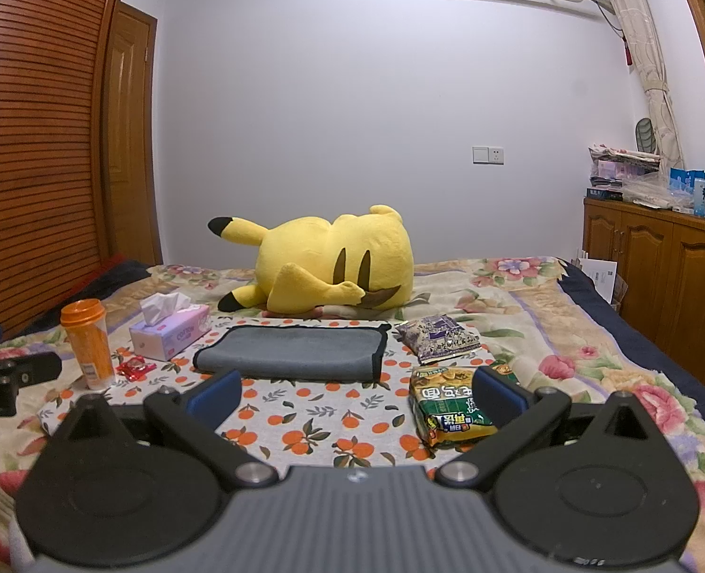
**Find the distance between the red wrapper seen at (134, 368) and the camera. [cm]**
The depth is 49.5 cm.

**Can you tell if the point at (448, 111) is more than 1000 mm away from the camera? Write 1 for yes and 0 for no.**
1

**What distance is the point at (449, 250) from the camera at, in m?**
Roughly 1.807 m.

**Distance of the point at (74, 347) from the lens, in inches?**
Close to 16.1 in.

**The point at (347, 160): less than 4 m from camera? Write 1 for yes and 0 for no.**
1

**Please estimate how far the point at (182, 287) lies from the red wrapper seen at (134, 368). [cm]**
About 53.6 cm.

